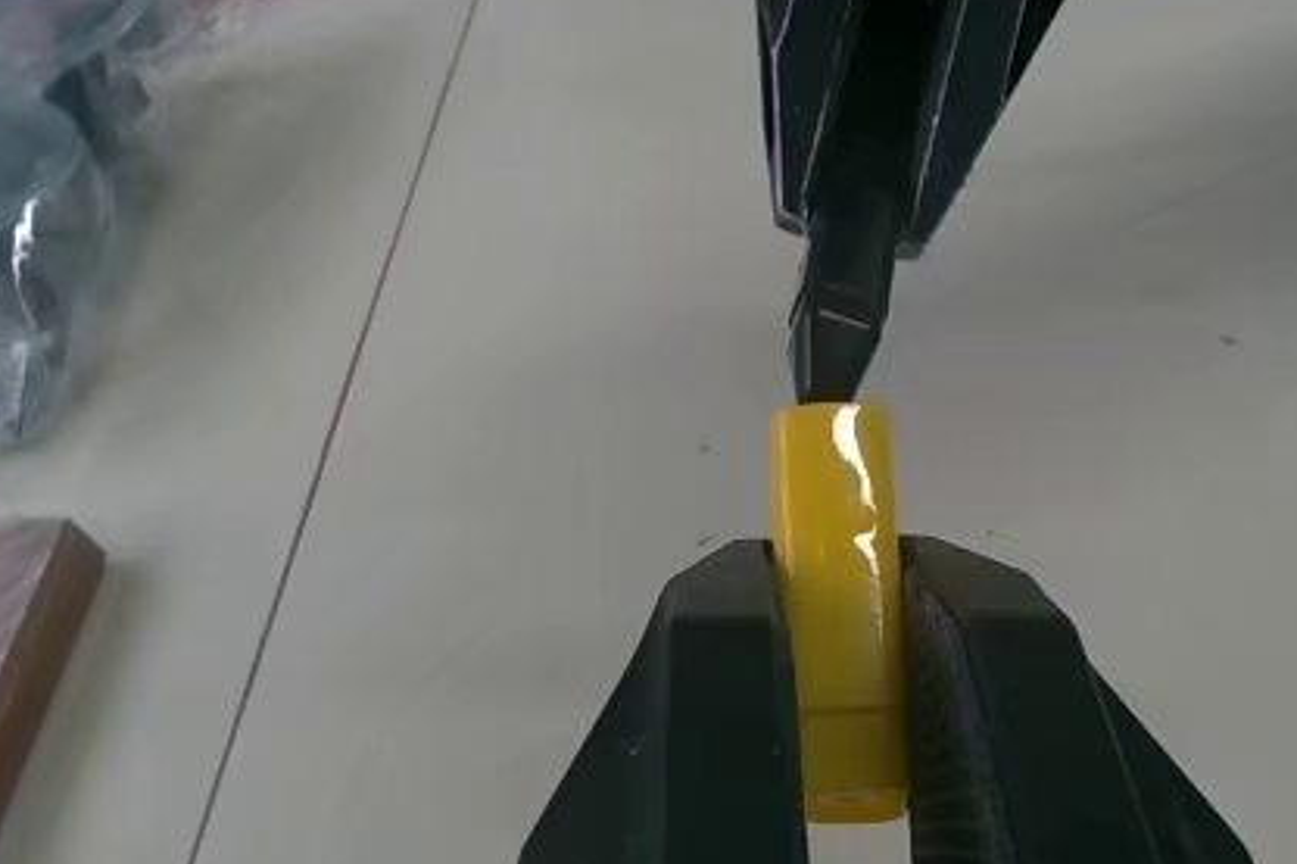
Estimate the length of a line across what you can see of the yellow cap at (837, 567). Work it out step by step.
Actual span ≈ 3.3 cm
Opposite edges: (826, 408), (856, 822)
Span in the image = √((856 − 826)² + (822 − 408)²) = 415 px
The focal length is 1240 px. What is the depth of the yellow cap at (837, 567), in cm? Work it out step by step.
Distance from the camera = focal length × actual span ÷ span in the image = 1240 × 3.3 ÷ 415 = 9.9 cm
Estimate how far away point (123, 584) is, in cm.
29.8
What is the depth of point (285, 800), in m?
0.249
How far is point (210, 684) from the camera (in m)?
0.272
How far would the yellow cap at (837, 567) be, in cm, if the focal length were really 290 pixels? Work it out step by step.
Distance from the camera = focal length × actual span ÷ span in the image = 290 × 3.3 ÷ 415 = 2.3 cm
